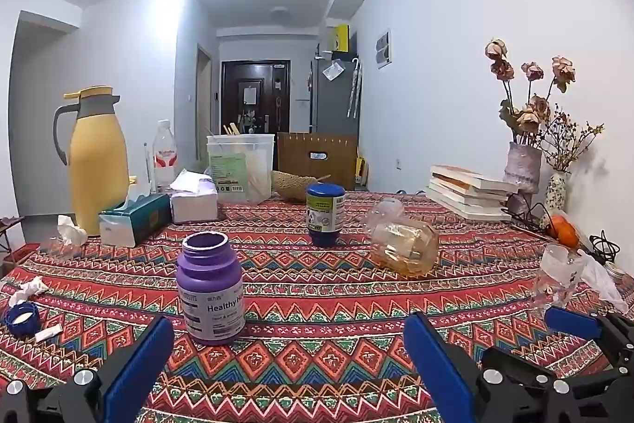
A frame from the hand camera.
direction to move the yellow jug to reach the purple jar, left or right: right
toward the yellow jug, the camera-relative depth direction for the purple jar: farther
The purple jar, as compared with the blue-lidded canister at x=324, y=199, is found further to the left in the image.
